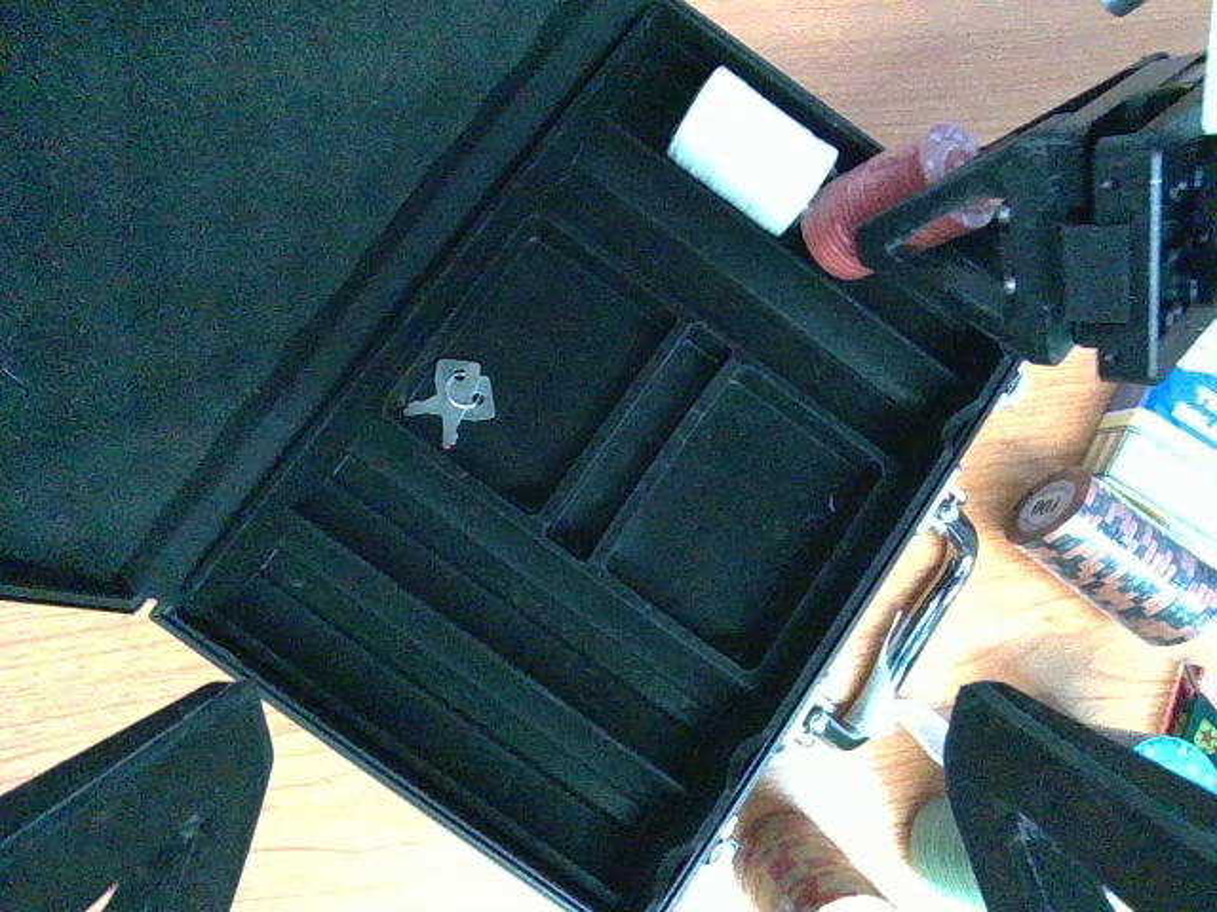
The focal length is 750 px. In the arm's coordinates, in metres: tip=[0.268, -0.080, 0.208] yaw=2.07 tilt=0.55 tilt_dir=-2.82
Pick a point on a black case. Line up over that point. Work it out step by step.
Black case: at (560, 626)
Spot straight below the gripper: (554, 606)
Error right in the picture: about 0.002 m
Error up in the picture: about -0.008 m
Picture right, in the arm's axes = (cos(yaw), sin(yaw)) = (cos(2.07), sin(2.07)) = (-0.479, 0.878)
Picture up, in the arm's axes = (-sin(yaw), cos(yaw)) = (-0.878, -0.479)
Move = error right * picture right + error up * picture up = 0.002 * (-0.479, 0.878) + (-0.008) * (-0.878, -0.479) = (0.006, 0.006) m
New position = tip + move = (0.268, -0.080) + (0.006, 0.006) = (0.274, -0.074) m
Distance to move = sqrt(0.006^2 + 0.006^2) = 0.008 m
Lined up before the move (within 0.02 m)? 0.008 < 0.02, so yes
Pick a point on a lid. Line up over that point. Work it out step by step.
Lid: at (210, 171)
Spot straight below the gripper: (554, 606)
Error right in the picture: about -0.096 m
Error up in the picture: about 0.122 m
Picture right, in the arm's axes = (cos(yaw), sin(yaw)) = (cos(2.07), sin(2.07)) = (-0.479, 0.878)
Picture up, in the arm's axes = (-sin(yaw), cos(yaw)) = (-0.878, -0.479)
Move = error right * picture right + error up * picture up = -0.096 * (-0.479, 0.878) + 0.122 * (-0.878, -0.479) = (-0.061, -0.143) m
New position = tip + move = (0.268, -0.080) + (-0.061, -0.143) = (0.207, -0.223) m
Distance to move = sqrt((-0.061)^2 + (-0.143)^2) = 0.155 m
Lined up before the move (within 0.02 m)? 0.155 >= 0.02, so no
